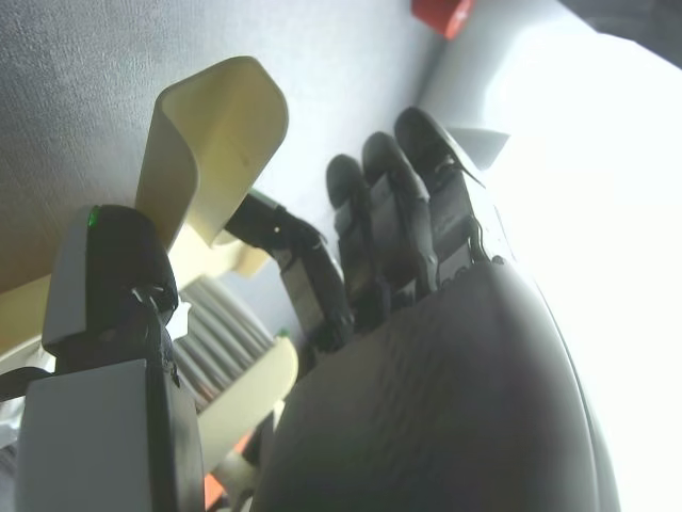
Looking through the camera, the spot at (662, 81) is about 240 mm away.
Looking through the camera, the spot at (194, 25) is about 126 mm away.
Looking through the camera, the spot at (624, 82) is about 254 mm away.
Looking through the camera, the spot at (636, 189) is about 307 mm away.
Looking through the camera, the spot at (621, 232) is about 341 mm away.
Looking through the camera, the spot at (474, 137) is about 338 mm away.
